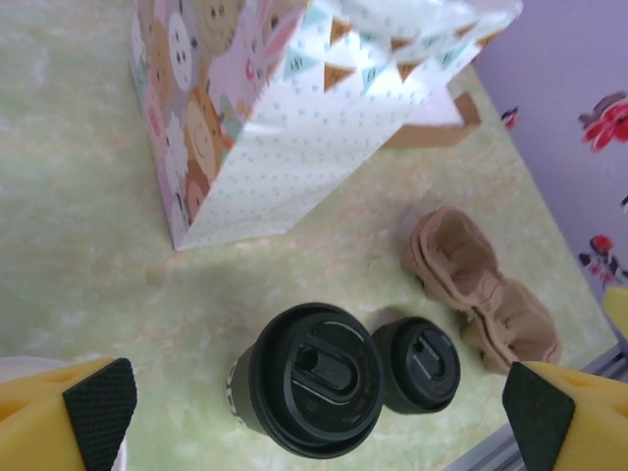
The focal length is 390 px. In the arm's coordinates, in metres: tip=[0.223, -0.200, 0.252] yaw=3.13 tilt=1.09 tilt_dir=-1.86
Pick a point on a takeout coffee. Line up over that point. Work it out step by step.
Takeout coffee: pixel (314, 378)
Going straight down, the gripper lands at: (163, 414)
Gap right in the picture ≈ 0.059 m
Gap up in the picture ≈ 0.015 m
Picture right, in the arm's axes = (cos(yaw), sin(yaw)) = (cos(3.13), sin(3.13)) = (-1.000, 0.012)
Picture up, in the arm's axes = (-sin(yaw), cos(yaw)) = (-0.012, -1.000)
Move = gap right · picture right + gap up · picture up = 0.059 · (-1.000, 0.012) + 0.015 · (-0.012, -1.000) = (-0.059, -0.014) m
New position = tip + move = (0.223, -0.200) + (-0.059, -0.014) = (0.164, -0.214) m
Length of the move = √((-0.059)² + (-0.014)²) = 0.061 m
Lined up to begin with (within 0.02 m)? 0.061 ≥ 0.02, so no
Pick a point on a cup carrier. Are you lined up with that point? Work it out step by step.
Cup carrier: pixel (481, 294)
Going straight down, the gripper lands at: (163, 414)
Gap right in the picture ≈ 0.293 m
Gap up in the picture ≈ 0.129 m
Picture right, in the arm's axes = (cos(yaw), sin(yaw)) = (cos(3.13), sin(3.13)) = (-1.000, 0.012)
Picture up, in the arm's axes = (-sin(yaw), cos(yaw)) = (-0.012, -1.000)
Move = gap right · picture right + gap up · picture up = 0.293 · (-1.000, 0.012) + 0.129 · (-0.012, -1.000) = (-0.295, -0.125) m
New position = tip + move = (0.223, -0.200) + (-0.295, -0.125) = (-0.072, -0.325) m
Length of the move = √((-0.295)² + (-0.125)²) = 0.320 m
Lined up (within 0.02 m)? 0.320 ≥ 0.02, so no
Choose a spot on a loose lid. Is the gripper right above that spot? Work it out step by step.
Loose lid: pixel (424, 363)
Going straight down, the gripper lands at: (163, 414)
Gap right in the picture ≈ 0.214 m
Gap up in the picture ≈ 0.051 m
Picture right, in the arm's axes = (cos(yaw), sin(yaw)) = (cos(3.13), sin(3.13)) = (-1.000, 0.012)
Picture up, in the arm's axes = (-sin(yaw), cos(yaw)) = (-0.012, -1.000)
Move = gap right · picture right + gap up · picture up = 0.214 · (-1.000, 0.012) + 0.051 · (-0.012, -1.000) = (-0.215, -0.048) m
New position = tip + move = (0.223, -0.200) + (-0.215, -0.048) = (0.008, -0.248) m
Length of the move = √((-0.215)² + (-0.048)²) = 0.220 m
Lined up (within 0.02 m)? 0.220 ≥ 0.02, so no
